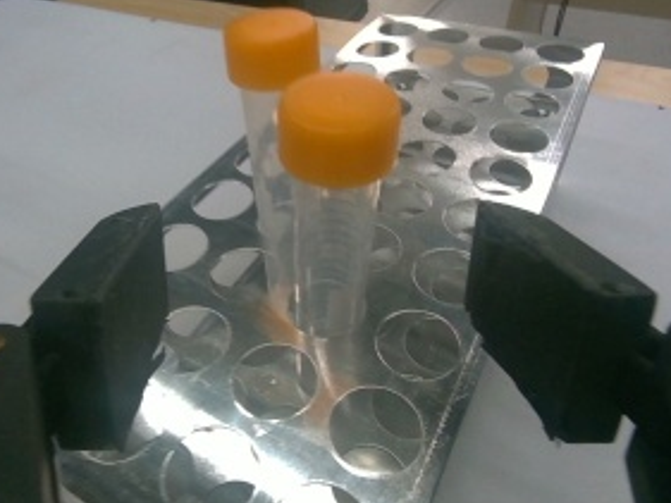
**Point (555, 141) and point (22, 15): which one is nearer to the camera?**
Of point (22, 15) and point (555, 141), the one nearer the lens is point (555, 141).

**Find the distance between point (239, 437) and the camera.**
The estimated depth of point (239, 437) from the camera is 104 millimetres.

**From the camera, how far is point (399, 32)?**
Seen from the camera, point (399, 32) lies at a depth of 245 millimetres.

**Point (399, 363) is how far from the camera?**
Point (399, 363) has a depth from the camera of 117 millimetres.

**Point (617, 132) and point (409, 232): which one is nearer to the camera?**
Of the two, point (617, 132) and point (409, 232), the one nearest the camera is point (409, 232).

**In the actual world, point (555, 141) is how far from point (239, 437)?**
A string stretched from point (555, 141) to point (239, 437) would measure 139 millimetres.

